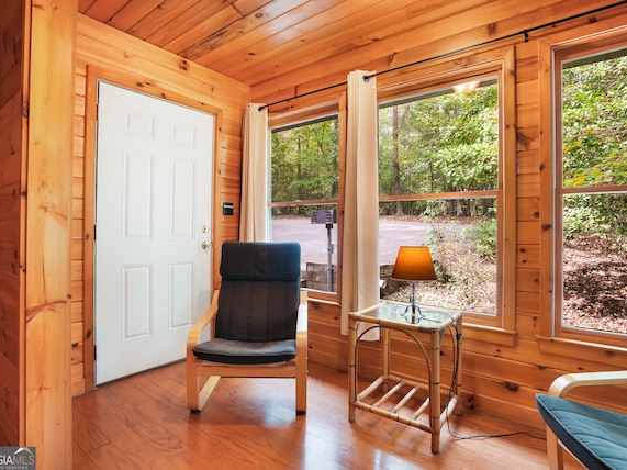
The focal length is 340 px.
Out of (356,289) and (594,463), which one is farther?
(356,289)

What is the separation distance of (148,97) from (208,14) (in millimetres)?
765

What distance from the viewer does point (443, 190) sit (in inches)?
88.2

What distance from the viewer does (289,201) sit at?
3.10 meters

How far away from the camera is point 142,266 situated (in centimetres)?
254

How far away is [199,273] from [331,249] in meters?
1.12

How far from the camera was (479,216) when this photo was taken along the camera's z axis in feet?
6.97

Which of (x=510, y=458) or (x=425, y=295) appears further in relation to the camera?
(x=425, y=295)

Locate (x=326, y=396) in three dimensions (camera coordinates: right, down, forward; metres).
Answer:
(0.09, 1.04, 2.21)

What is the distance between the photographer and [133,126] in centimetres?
249

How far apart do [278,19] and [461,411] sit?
105 inches

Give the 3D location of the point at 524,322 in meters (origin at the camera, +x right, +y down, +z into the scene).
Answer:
(1.17, 0.49, 1.90)

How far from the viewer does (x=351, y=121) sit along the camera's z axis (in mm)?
2419

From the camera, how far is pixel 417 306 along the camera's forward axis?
2.11 m

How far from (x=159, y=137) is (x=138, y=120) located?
0.59 feet

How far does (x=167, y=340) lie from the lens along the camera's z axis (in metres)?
2.69

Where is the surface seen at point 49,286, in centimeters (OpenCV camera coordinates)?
(-104, 20, 136)

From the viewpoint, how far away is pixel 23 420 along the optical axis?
1.30 meters

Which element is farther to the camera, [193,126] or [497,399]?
[193,126]

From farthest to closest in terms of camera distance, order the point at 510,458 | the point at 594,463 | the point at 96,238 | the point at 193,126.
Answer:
the point at 193,126 > the point at 96,238 > the point at 510,458 > the point at 594,463

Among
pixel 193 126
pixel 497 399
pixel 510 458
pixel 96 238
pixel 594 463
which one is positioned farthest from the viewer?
pixel 193 126

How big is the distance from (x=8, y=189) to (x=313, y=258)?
2005 mm

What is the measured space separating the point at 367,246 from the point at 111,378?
197 cm
